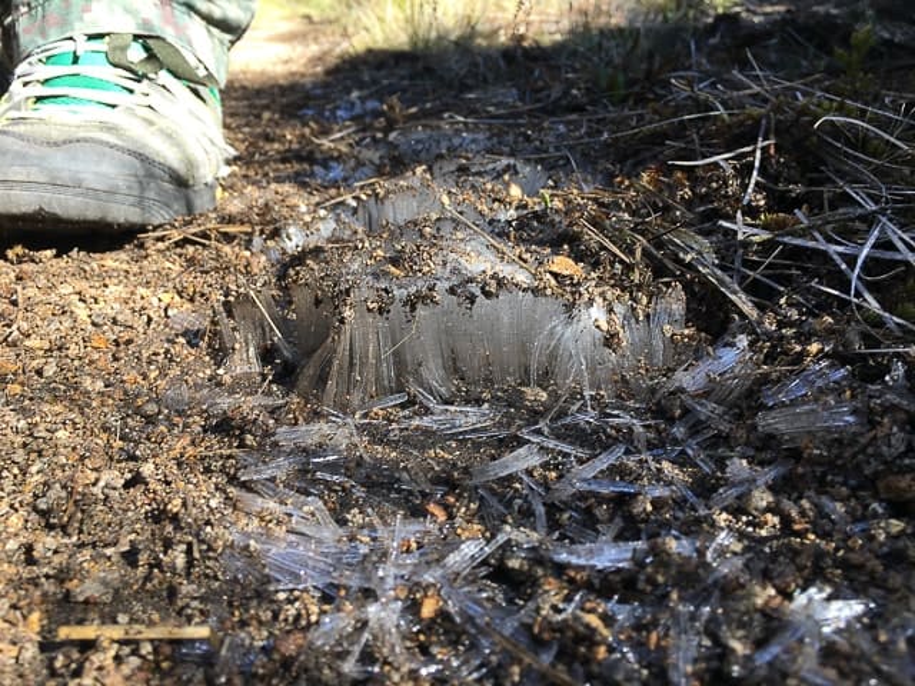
Given the spot at pixel (182, 486) and the thin ice shard at (811, 623), the farther one from the lens is the spot at pixel (182, 486).
The distance between the lens and the spot at pixel (232, 410) is 0.50 meters.
The real-world distance between the thin ice shard at (811, 623) and the spot at pixel (226, 469) is approximately 0.22 meters.
In camera coordinates, the spot at pixel (146, 455) has a depth of 0.47 meters.
